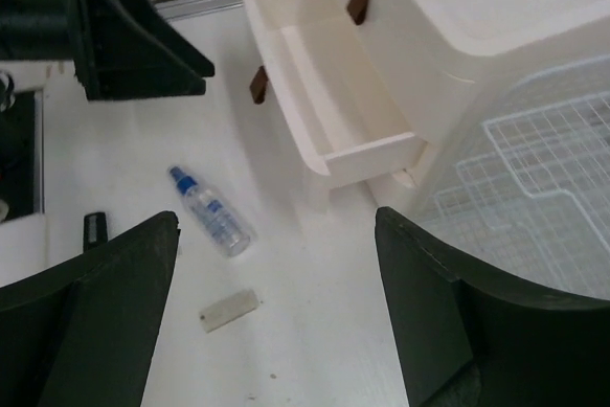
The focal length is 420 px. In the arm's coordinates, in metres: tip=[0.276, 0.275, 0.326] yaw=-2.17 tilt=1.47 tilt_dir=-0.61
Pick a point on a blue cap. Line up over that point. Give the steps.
Blue cap: at (185, 182)
Going straight down, the gripper lands at: (281, 358)
Error right in the picture ~ -0.110 m
Error up in the picture ~ 0.182 m
Picture right, in the arm's axes = (cos(yaw), sin(yaw)) = (cos(-2.17), sin(-2.17)) = (-0.564, -0.826)
Picture up, in the arm's axes = (-sin(yaw), cos(yaw)) = (0.826, -0.564)
Move = error right * picture right + error up * picture up = -0.110 * (-0.564, -0.826) + 0.182 * (0.826, -0.564) = (0.212, -0.012) m
Goal = tip + move = (0.276, 0.275) + (0.212, -0.012) = (0.488, 0.263) m
Distance to move = sqrt(0.212**2 + (-0.012)**2) = 0.212 m
Lined up before moving (within 0.02 m)? 0.212 >= 0.02, so no
